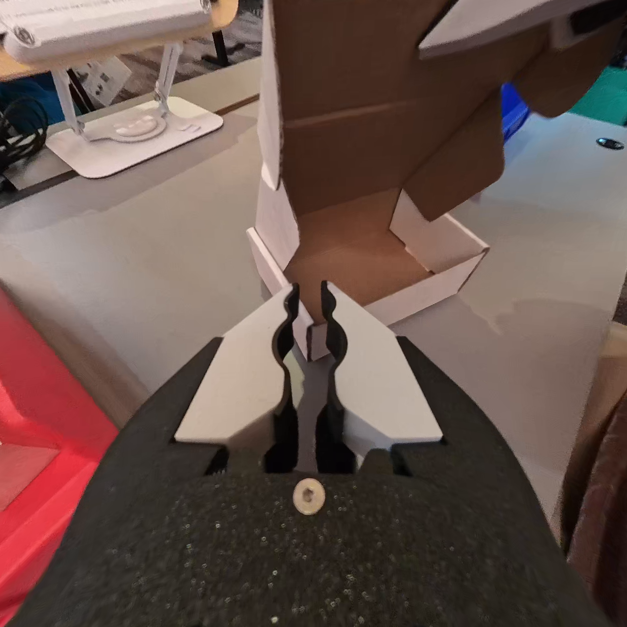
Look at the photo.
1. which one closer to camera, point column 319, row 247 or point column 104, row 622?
Point column 104, row 622
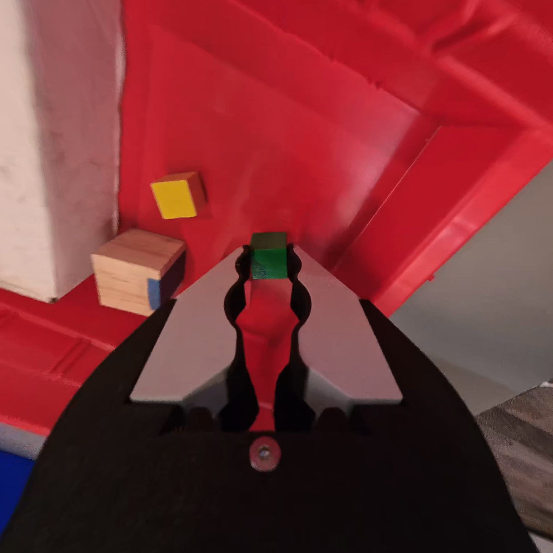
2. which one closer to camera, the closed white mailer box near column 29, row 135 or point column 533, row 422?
The closed white mailer box near column 29, row 135
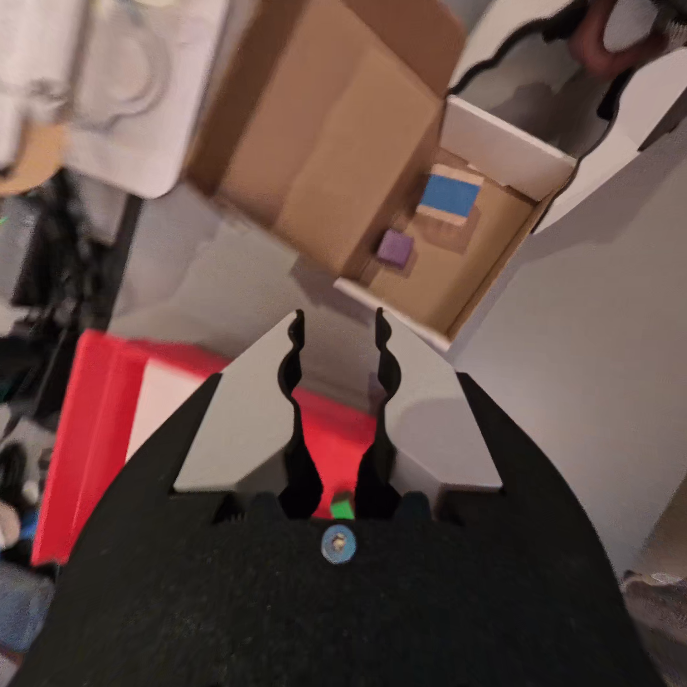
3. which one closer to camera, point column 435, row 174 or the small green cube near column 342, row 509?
Point column 435, row 174
